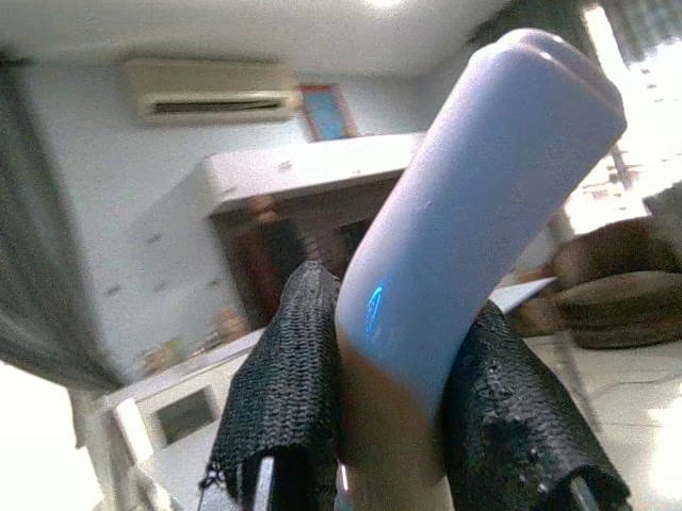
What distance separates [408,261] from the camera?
2.66 inches

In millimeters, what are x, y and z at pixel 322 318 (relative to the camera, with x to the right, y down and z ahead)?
(-3, 12, 77)

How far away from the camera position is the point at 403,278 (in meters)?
0.067

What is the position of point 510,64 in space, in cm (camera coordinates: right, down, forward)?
(2.6, -2.8, 6.5)

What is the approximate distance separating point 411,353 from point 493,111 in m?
0.039

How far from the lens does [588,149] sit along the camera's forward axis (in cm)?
6.9

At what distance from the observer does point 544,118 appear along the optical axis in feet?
0.213

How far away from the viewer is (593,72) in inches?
2.70

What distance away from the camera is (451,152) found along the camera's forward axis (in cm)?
6.9

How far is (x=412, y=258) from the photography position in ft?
0.221

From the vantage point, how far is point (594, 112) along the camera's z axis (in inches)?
2.57

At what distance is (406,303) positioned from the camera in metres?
0.067

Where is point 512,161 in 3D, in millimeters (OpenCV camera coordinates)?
(26, -14, 66)

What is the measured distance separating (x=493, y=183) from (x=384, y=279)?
0.023 m

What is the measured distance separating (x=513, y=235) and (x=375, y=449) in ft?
0.140

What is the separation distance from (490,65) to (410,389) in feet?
0.176

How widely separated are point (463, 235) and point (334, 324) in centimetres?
2.8

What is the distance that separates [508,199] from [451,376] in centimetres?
2.9
